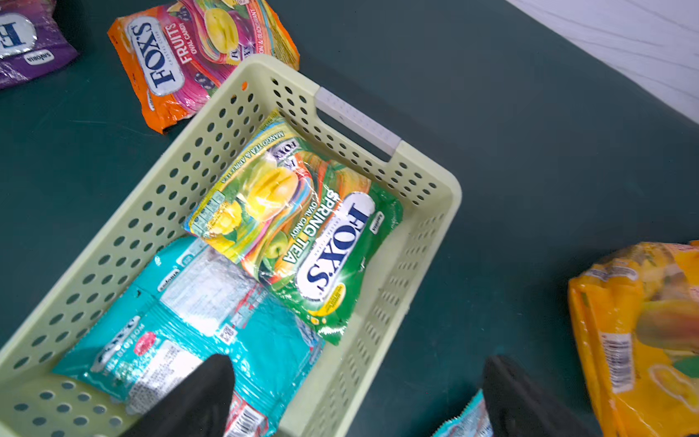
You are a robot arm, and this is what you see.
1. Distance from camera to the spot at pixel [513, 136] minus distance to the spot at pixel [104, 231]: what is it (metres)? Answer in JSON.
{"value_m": 0.125}
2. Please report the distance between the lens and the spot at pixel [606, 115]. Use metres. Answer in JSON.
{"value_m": 0.311}
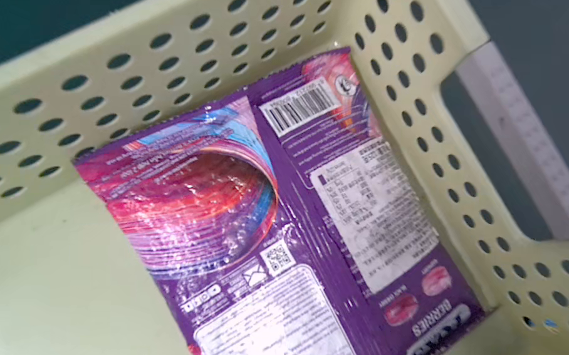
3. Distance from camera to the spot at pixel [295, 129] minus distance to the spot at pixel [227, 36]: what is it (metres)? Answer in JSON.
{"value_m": 0.029}
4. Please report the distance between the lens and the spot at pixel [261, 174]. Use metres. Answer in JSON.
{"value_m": 0.199}
